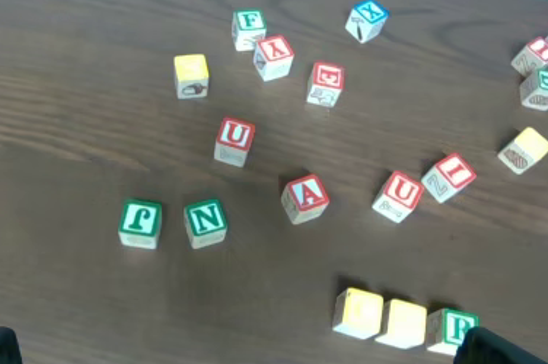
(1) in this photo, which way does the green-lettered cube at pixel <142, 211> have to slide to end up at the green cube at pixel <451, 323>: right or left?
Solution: right
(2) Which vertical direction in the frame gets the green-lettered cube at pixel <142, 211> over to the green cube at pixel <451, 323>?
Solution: down
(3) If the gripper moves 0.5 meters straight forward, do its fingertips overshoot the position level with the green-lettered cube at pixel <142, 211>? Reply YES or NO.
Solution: YES
